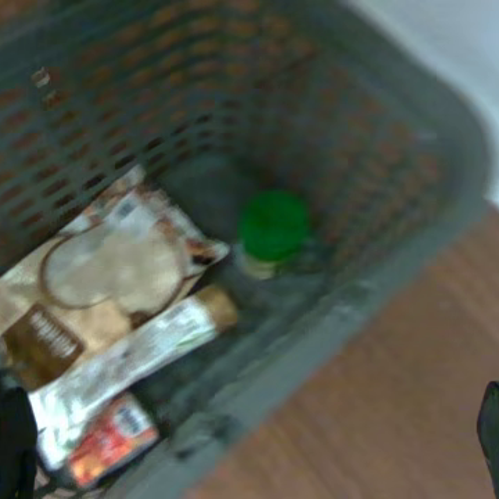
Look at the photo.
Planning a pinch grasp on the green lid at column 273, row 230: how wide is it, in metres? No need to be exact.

approx. 0.07 m

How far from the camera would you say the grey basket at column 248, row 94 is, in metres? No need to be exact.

approx. 0.45 m

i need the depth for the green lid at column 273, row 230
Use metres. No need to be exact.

approx. 0.44 m

